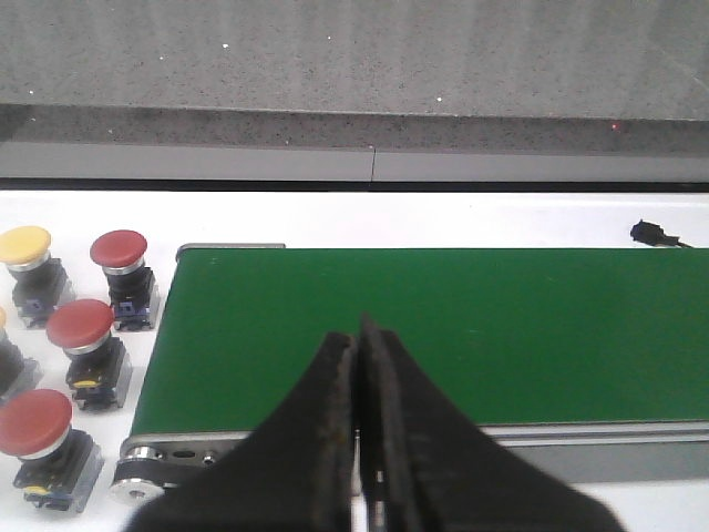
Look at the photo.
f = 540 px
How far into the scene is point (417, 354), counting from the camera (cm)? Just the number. 34.2
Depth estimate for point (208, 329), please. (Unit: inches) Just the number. 13.7
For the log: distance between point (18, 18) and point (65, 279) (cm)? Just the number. 40.0
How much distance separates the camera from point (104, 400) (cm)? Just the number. 37.2
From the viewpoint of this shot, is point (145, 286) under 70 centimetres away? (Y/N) Y
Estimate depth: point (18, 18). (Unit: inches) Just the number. 25.4
